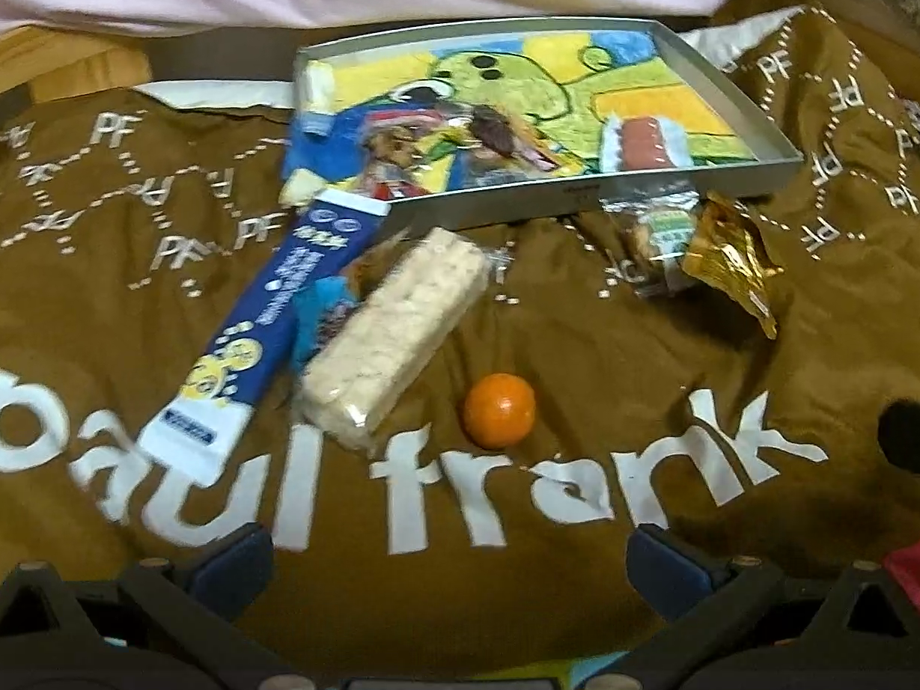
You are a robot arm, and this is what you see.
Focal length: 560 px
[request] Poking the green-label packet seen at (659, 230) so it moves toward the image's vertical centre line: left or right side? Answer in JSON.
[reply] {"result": "right"}
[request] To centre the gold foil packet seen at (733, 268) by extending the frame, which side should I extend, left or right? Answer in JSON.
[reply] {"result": "right"}
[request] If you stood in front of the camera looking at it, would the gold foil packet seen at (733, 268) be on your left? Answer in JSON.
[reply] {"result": "yes"}
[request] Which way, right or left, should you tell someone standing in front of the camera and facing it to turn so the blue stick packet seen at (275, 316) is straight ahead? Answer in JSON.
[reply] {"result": "right"}
